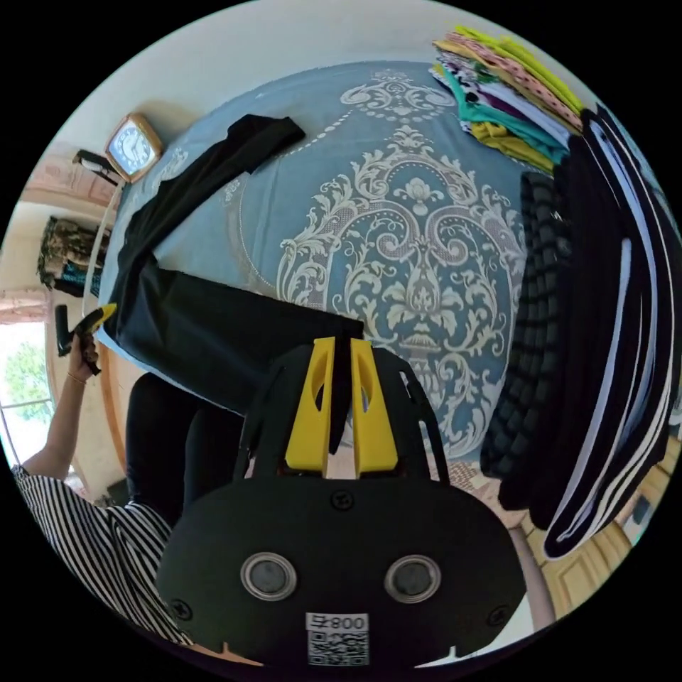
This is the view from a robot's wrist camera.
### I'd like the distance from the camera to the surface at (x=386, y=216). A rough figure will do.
~195 mm

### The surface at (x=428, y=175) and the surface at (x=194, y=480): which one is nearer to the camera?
The surface at (x=428, y=175)

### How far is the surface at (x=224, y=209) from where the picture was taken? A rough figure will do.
~257 mm

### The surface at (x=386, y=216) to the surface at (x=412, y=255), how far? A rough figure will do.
~56 mm

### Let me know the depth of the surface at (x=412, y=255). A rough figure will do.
~191 mm

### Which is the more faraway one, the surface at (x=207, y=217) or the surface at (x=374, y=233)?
The surface at (x=207, y=217)

